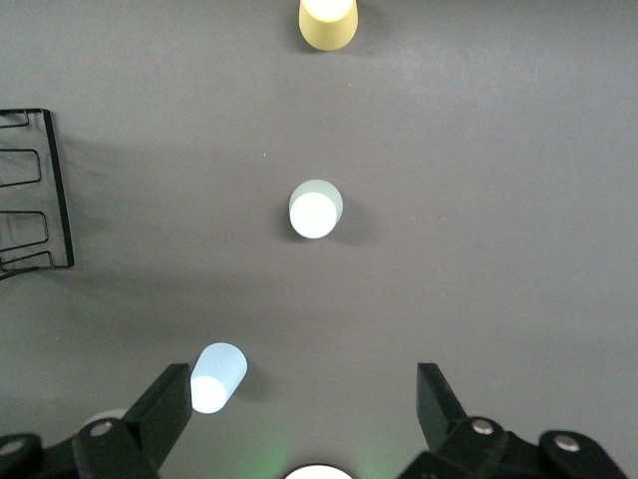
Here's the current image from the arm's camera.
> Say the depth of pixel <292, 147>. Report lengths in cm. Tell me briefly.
Its depth is about 53.3 centimetres.
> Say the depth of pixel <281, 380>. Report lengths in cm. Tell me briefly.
Its depth is about 61.1 centimetres.
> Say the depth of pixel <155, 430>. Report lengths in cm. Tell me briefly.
Its depth is about 12.0 centimetres.
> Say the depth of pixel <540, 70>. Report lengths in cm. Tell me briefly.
Its depth is about 50.5 centimetres.
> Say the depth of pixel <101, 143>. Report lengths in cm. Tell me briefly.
Its depth is about 53.7 centimetres.
